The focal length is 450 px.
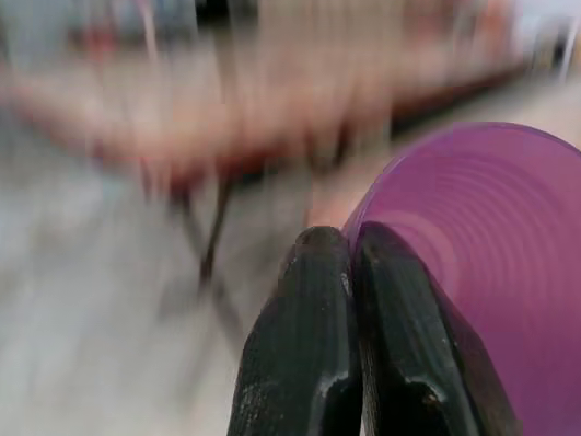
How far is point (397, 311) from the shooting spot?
65mm

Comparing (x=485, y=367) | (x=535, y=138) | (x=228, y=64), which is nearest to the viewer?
(x=485, y=367)

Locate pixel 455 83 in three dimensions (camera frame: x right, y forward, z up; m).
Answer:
(0.323, 0.845, 0.262)

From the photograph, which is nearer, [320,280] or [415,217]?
[320,280]

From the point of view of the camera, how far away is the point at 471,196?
131 mm

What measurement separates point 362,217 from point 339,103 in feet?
1.65

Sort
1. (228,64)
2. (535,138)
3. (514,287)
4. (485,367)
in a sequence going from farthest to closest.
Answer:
1. (228,64)
2. (514,287)
3. (535,138)
4. (485,367)

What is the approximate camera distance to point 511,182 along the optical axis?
121mm

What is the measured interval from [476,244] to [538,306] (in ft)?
0.09

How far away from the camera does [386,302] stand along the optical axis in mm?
67

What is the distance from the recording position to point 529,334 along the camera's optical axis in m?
0.12

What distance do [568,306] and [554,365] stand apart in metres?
0.02

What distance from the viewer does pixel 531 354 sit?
114mm

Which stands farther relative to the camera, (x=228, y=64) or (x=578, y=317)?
(x=228, y=64)

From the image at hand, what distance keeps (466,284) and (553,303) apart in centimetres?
3.0

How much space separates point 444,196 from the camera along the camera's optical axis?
135 mm

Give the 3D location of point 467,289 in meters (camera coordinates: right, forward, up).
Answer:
(0.058, 0.143, -0.024)

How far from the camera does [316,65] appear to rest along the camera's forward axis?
33.47 inches

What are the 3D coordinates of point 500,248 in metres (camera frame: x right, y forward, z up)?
(0.065, 0.133, -0.009)

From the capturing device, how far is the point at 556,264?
0.12 meters

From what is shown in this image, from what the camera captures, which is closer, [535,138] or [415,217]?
[535,138]

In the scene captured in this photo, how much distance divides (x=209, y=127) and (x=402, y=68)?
51.9cm
